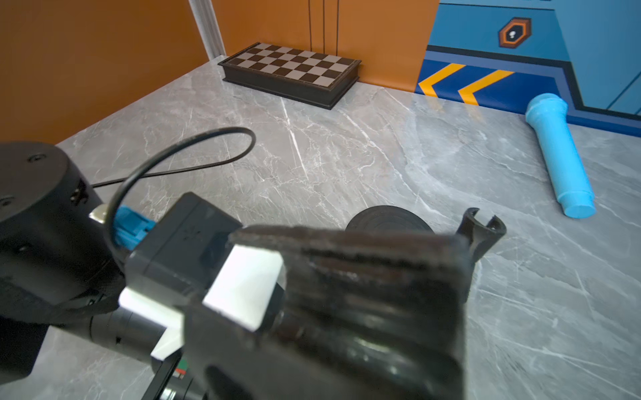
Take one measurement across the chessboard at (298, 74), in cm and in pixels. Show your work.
True size ≈ 32.3 cm
Edge pixels: (225, 59), (351, 85)
Apparent size = √((351 − 225)² + (85 − 59)²) = 129 px
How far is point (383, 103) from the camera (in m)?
0.477
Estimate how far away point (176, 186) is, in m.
0.351
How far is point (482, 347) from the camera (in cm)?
20.6
